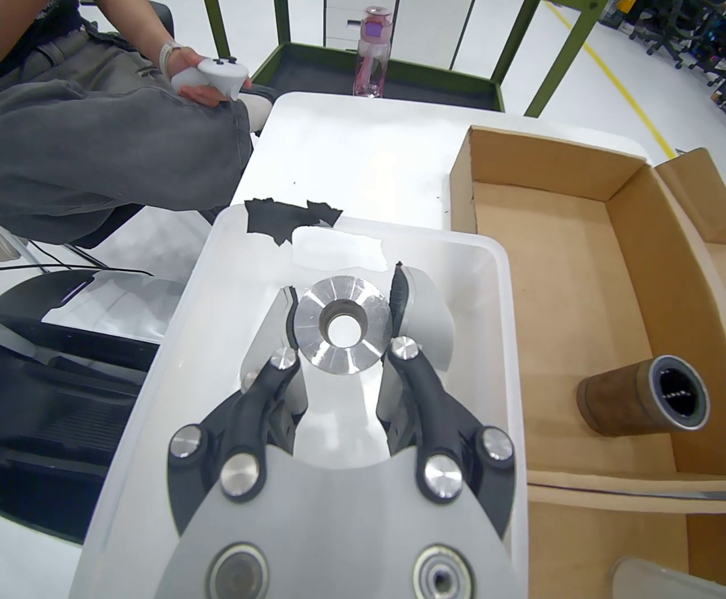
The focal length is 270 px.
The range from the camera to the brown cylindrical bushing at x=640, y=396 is 16.8cm.
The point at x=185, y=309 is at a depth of 15.5cm.
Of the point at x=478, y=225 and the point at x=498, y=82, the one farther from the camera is the point at x=498, y=82.
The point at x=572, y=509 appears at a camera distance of 19.0cm.
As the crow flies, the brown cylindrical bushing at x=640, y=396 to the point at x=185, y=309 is 30.1cm.
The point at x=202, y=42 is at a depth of 171.2cm.
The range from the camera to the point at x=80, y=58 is 40.9cm.
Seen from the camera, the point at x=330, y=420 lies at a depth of 21.9cm.
